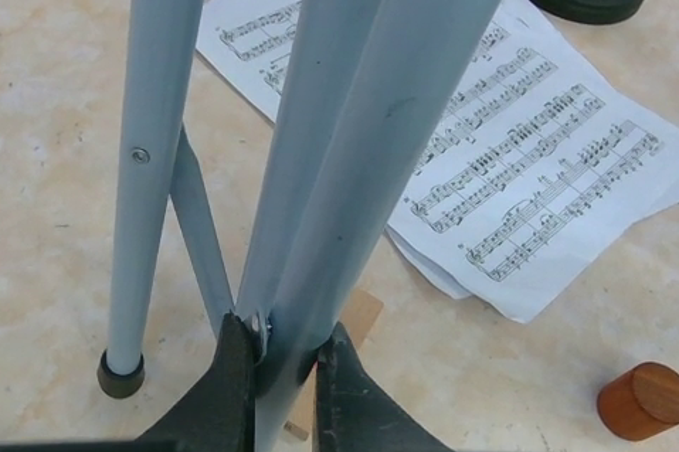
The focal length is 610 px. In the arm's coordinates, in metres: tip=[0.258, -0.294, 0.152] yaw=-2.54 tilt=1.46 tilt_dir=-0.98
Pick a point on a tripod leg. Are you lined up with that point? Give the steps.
Tripod leg: pixel (170, 34)
Where the gripper would land if it went straight down: (292, 334)
Offset right in the picture ≈ -0.030 m
Offset up in the picture ≈ 0.041 m
Picture right, in the arm's axes = (cos(yaw), sin(yaw)) = (cos(-2.54), sin(-2.54)) = (-0.824, -0.566)
Picture up, in the arm's axes = (-sin(yaw), cos(yaw)) = (0.566, -0.824)
Move = offset right · picture right + offset up · picture up = -0.030 · (-0.824, -0.566) + 0.041 · (0.566, -0.824) = (0.048, -0.017) m
New position = tip + move = (0.258, -0.294) + (0.048, -0.017) = (0.306, -0.311) m
Length of the move = √(0.048² + (-0.017)²) = 0.051 m
Lined up (within 0.02 m)? 0.051 ≥ 0.02, so no
